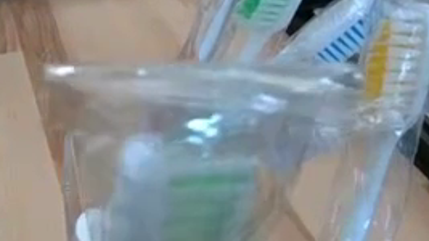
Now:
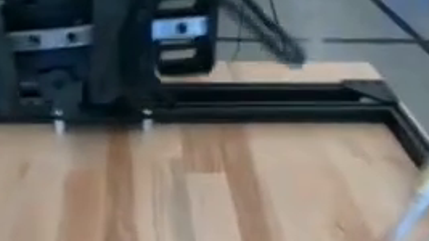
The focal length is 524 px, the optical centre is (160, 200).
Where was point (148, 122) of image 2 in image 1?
out of view
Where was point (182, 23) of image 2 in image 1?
out of view
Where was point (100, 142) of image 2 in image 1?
out of view
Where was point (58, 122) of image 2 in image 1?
out of view
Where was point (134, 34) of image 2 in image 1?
out of view
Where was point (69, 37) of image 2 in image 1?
out of view
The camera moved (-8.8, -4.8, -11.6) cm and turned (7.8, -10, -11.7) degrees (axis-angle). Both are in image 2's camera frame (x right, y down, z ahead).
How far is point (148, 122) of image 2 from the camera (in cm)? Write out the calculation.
Match in image 1: out of view, so can't triangulate
Depth by eye ~ 64.3 cm
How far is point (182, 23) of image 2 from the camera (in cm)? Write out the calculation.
Match in image 1: out of view, so can't triangulate
Depth by eye ~ 28.9 cm
